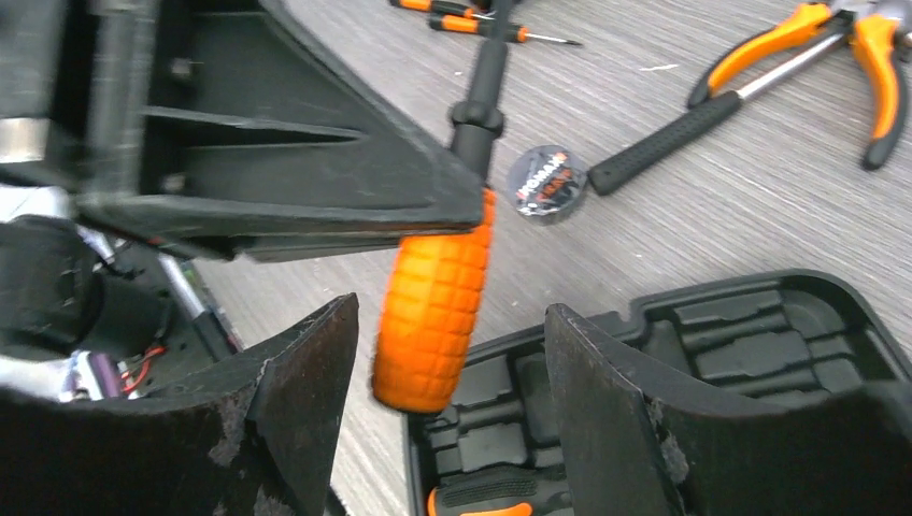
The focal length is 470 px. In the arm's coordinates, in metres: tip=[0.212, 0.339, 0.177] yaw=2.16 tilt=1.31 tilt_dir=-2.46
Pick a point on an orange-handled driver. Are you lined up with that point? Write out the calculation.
Orange-handled driver: pixel (431, 303)
Where the gripper would land if lowered vertically: (449, 312)
Gap right in the picture ≈ 0.006 m, ignoring height (the point only appears left of the landing spot because of the viewpoint)
Gap up in the picture ≈ -0.007 m
Picture right, in the arm's axes = (cos(yaw), sin(yaw)) = (cos(2.16), sin(2.16)) = (-0.556, 0.831)
Picture up, in the arm's axes = (-sin(yaw), cos(yaw)) = (-0.831, -0.556)
Move = gap right · picture right + gap up · picture up = 0.006 · (-0.556, 0.831) + (-0.007) · (-0.831, -0.556) = (0.002, 0.009) m
New position = tip + move = (0.212, 0.339) + (0.002, 0.009) = (0.214, 0.348) m
Length of the move = √(0.002² + 0.009²) = 0.009 m
Lined up (within 0.02 m)? 0.009 < 0.02, so yes
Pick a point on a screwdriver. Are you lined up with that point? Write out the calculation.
Screwdriver: pixel (441, 22)
Where the gripper would land if lowered vertically: (449, 312)
Gap right in the picture ≈ -0.060 m
Gap up in the picture ≈ 0.310 m
Picture right, in the arm's axes = (cos(yaw), sin(yaw)) = (cos(2.16), sin(2.16)) = (-0.556, 0.831)
Picture up, in the arm's axes = (-sin(yaw), cos(yaw)) = (-0.831, -0.556)
Move = gap right · picture right + gap up · picture up = -0.060 · (-0.556, 0.831) + 0.310 · (-0.831, -0.556) = (-0.224, -0.222) m
New position = tip + move = (0.212, 0.339) + (-0.224, -0.222) = (-0.012, 0.117) m
Length of the move = √((-0.224)² + (-0.222)²) = 0.315 m
Lined up (within 0.02 m)? 0.315 ≥ 0.02, so no
